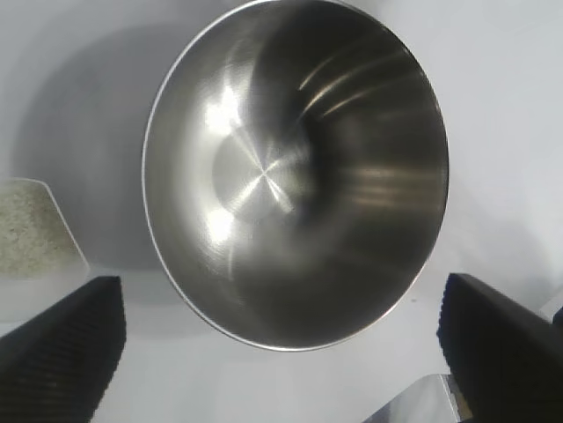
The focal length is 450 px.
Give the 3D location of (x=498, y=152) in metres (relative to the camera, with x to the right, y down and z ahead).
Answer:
(0.211, -0.045, 0.453)

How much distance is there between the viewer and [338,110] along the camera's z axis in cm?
33.9

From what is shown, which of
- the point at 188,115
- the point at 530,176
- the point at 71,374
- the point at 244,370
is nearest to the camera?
the point at 71,374

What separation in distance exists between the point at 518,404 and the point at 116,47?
316mm

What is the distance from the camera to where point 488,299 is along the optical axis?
0.102m

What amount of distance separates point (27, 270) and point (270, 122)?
200 millimetres

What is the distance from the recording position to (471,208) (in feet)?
1.480

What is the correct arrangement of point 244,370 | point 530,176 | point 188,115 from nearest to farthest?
point 188,115, point 244,370, point 530,176

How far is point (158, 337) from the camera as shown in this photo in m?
0.352

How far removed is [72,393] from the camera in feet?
0.315

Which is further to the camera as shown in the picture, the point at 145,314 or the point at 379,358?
the point at 379,358

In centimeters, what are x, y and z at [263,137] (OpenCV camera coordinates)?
(-1.9, -4.6, 35.2)

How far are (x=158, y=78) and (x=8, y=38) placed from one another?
94 millimetres

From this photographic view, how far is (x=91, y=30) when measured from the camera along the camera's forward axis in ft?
1.014

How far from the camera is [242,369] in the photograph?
389mm

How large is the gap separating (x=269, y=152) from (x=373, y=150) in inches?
3.15

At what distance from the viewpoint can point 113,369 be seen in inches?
4.59

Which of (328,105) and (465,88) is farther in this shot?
(465,88)

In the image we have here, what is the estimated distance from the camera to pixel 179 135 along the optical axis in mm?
318

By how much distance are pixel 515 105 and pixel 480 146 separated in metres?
0.058

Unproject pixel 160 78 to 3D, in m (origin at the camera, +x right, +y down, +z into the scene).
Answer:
(-0.092, -0.086, 0.330)

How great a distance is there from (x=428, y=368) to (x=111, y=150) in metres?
0.373
